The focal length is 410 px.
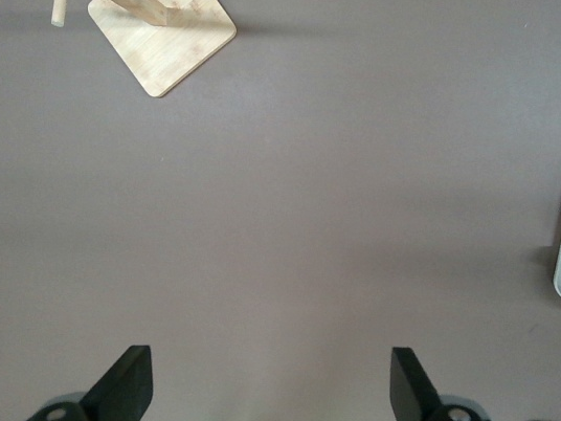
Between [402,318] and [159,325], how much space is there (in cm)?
39.5

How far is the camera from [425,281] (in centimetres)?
60.8

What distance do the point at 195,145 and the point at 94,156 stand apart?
162mm

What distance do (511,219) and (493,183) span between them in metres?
0.060

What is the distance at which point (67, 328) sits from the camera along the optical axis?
0.700 m

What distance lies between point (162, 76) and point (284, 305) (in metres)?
0.390

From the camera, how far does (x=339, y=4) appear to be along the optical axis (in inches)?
21.97

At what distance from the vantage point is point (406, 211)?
0.594m

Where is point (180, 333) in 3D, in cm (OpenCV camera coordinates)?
(-16.5, 20.4, 67.5)

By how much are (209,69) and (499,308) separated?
563mm

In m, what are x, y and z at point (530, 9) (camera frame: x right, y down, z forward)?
(0.334, -0.268, 0.528)

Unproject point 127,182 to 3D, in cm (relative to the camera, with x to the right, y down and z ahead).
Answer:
(-23.8, -4.3, 64.1)

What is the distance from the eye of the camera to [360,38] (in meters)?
0.562

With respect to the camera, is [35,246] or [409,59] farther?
[35,246]

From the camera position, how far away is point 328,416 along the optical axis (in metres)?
0.668

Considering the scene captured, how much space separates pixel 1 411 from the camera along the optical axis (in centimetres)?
74.7

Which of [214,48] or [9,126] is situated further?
[9,126]

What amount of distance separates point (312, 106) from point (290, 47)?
0.087 metres

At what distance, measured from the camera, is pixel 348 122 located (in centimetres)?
58.3

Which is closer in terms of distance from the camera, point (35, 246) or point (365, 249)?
point (365, 249)

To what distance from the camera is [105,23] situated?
1.953 feet
